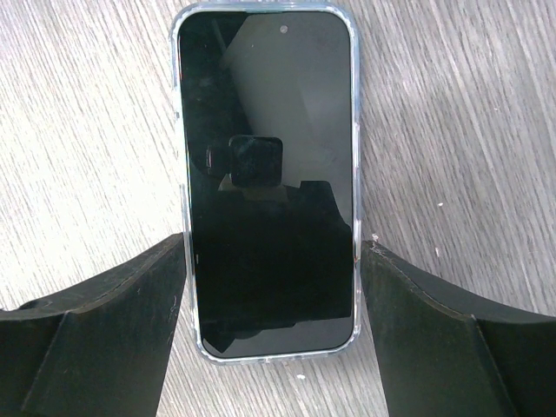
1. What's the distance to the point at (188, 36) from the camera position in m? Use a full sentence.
The z-distance from the camera to the point at (188, 36) is 0.129 m.
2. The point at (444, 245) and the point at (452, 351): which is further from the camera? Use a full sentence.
For the point at (444, 245) versus the point at (452, 351), the deeper object is the point at (444, 245).
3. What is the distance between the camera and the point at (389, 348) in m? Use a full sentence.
The point at (389, 348) has a depth from the camera of 0.108 m.
